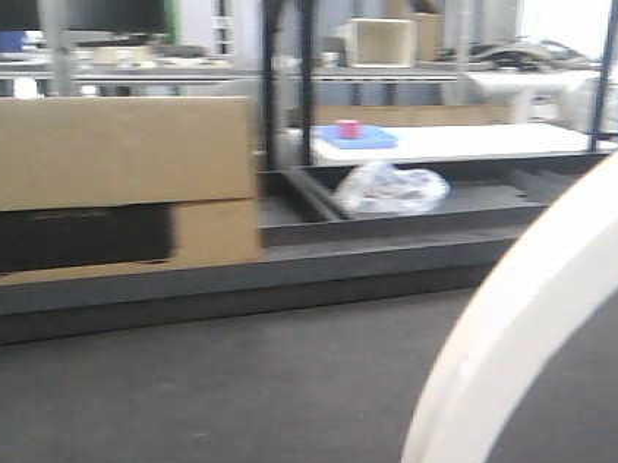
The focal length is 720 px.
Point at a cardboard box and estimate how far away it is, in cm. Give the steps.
Pixel: (75, 186)
Opposite edges: (102, 99), (107, 274)
Size in pixels = sqrt((107 - 102)^2 + (274 - 99)^2) = 175 px
Physical size: about 22.5 cm
Depth = focal length * physical size / size in pixels = 720 * 22.5 / 175 = 92.6 cm
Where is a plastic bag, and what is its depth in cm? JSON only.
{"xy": [429, 189], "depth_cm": 159.6}
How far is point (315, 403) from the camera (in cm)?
80.4
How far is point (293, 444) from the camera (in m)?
0.728
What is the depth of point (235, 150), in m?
0.965
